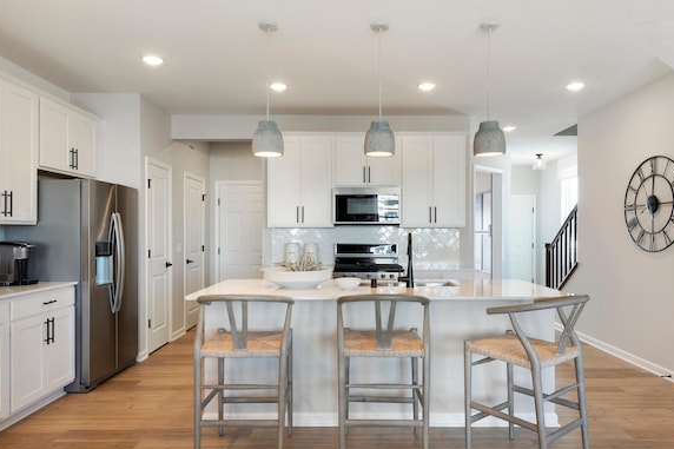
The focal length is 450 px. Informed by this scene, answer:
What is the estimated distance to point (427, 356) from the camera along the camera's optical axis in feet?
7.62

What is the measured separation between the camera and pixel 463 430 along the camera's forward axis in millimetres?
2785

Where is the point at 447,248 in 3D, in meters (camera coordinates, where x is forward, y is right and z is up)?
(5.13, 1.26, -0.27)

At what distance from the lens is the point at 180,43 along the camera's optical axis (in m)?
3.31

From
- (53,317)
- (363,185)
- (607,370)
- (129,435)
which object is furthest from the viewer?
(363,185)

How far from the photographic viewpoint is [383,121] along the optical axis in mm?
3026

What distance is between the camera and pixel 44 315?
3.23 metres

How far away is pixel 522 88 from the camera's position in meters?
4.20

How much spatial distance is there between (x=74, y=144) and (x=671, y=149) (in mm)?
5119

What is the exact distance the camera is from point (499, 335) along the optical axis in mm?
2845

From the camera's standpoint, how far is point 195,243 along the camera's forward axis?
5.96 m

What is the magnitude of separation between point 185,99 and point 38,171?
1.52m

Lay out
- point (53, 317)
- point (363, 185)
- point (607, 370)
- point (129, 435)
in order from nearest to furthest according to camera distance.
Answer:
point (129, 435) < point (53, 317) < point (607, 370) < point (363, 185)

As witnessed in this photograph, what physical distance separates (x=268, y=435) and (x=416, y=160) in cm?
318

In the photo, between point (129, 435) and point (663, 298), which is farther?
point (663, 298)

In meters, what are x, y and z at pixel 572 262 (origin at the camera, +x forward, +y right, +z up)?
(6.25, 3.30, -0.53)

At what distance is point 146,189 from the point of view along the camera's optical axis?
4605mm

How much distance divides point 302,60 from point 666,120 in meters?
3.12

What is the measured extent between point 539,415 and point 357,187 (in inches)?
126

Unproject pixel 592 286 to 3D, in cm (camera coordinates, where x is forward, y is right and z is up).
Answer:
(486, 279, -68)

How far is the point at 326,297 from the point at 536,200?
7.20 m

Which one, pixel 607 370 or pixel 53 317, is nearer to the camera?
pixel 53 317

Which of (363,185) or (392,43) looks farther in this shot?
(363,185)
